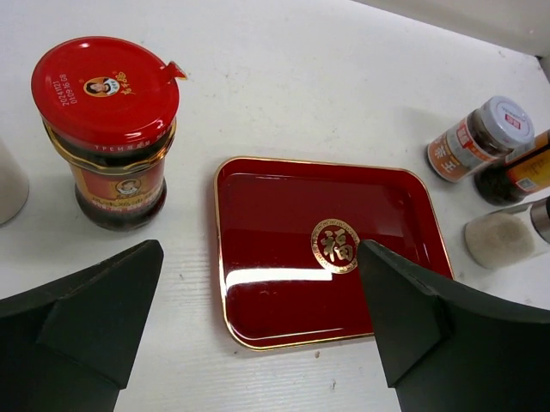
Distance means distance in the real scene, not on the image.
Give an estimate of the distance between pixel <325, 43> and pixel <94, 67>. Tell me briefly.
Somewhere around 0.363 meters.
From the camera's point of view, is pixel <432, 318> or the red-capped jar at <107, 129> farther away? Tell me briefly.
Looks like the red-capped jar at <107, 129>.
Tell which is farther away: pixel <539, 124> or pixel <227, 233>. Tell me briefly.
Pixel <539, 124>, by depth.
